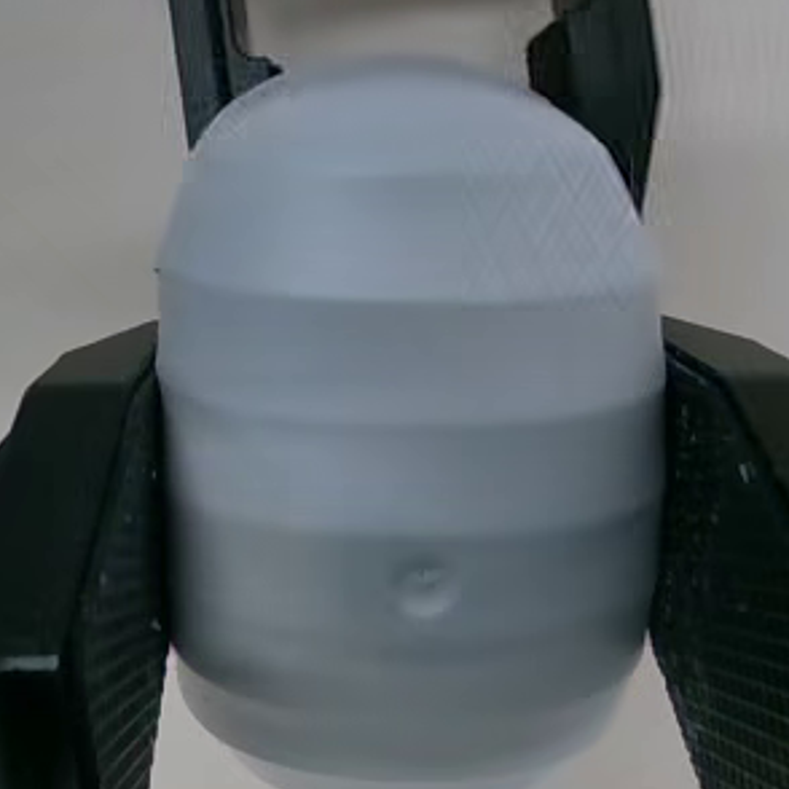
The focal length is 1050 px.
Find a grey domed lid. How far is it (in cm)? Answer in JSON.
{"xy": [409, 433], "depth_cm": 7.5}
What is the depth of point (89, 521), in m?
0.07
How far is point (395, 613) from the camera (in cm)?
7.6
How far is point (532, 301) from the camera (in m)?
0.08
